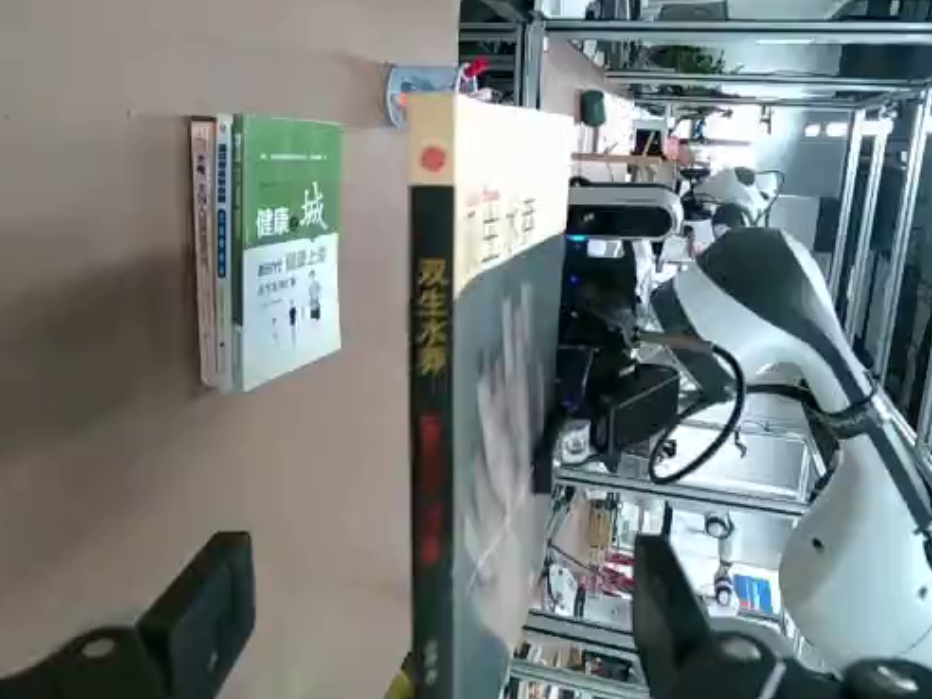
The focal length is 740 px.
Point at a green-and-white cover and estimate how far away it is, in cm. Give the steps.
Position in the image: (286, 160)
Opposite edges: (287, 120), (287, 372)
Apparent size = 372 - 120 = 252 px
Physical size ≈ 23.5 cm
Distance = focal length * physical size / apparent size = 740 * 23.5 / 252 = 69.0 cm
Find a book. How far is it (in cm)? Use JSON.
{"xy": [489, 161], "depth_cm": 18.7}
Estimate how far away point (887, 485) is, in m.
0.567
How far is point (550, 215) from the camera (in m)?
0.300
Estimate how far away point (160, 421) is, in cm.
60.2
